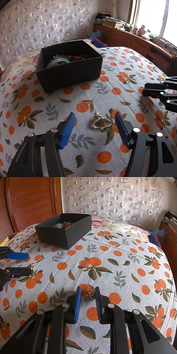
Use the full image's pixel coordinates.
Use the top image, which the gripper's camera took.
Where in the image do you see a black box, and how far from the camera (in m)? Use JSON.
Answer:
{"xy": [68, 67], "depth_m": 0.139}

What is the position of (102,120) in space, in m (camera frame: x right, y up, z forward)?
(0.023, -0.052, 0.127)

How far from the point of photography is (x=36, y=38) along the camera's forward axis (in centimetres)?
132.0

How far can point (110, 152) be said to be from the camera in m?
0.093

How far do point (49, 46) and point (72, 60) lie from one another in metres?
0.085

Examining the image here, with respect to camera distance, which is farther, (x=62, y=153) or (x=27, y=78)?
(x=27, y=78)

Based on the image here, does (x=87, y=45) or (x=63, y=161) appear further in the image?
(x=87, y=45)

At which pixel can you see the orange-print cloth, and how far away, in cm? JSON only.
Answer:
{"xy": [109, 84], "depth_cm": 18.2}

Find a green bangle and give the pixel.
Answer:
(57, 60)

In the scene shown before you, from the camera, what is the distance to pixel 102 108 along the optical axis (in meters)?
0.143

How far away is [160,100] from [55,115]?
20.6 centimetres

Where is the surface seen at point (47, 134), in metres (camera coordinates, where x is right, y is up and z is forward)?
(-0.039, -0.042, 0.063)

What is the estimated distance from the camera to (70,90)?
0.169 metres

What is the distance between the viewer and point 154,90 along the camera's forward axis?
136 millimetres

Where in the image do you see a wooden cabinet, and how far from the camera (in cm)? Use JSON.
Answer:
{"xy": [133, 39], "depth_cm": 103.5}

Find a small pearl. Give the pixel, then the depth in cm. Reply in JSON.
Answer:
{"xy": [96, 114], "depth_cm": 13.6}

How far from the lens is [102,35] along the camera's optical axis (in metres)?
1.584

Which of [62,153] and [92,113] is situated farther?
[92,113]

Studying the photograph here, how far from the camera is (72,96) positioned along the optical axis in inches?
6.23

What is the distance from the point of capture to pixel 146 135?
57mm

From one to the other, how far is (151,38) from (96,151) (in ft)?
5.760

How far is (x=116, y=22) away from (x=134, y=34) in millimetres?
398
